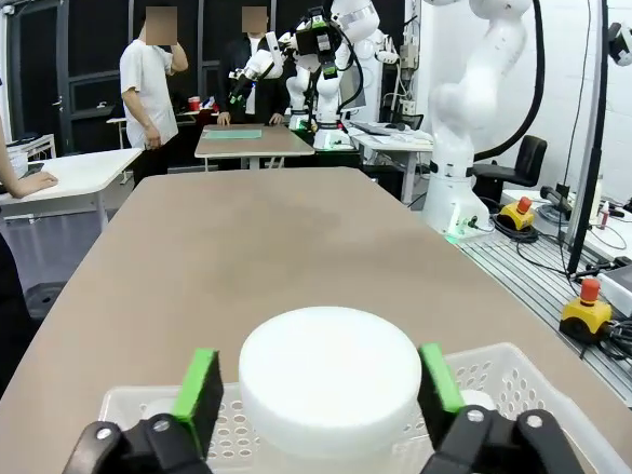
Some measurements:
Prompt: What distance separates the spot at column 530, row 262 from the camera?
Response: 0.87 m

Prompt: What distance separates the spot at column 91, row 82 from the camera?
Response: 3.96 m

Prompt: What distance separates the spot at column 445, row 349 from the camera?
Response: 0.37 m

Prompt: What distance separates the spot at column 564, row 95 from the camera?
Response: 2.53 m

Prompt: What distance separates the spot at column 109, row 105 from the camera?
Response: 4.17 m

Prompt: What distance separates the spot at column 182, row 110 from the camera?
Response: 4.20 m

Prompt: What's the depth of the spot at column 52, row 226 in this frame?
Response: 2.96 m

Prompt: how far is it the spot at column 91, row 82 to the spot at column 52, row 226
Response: 2.08 m

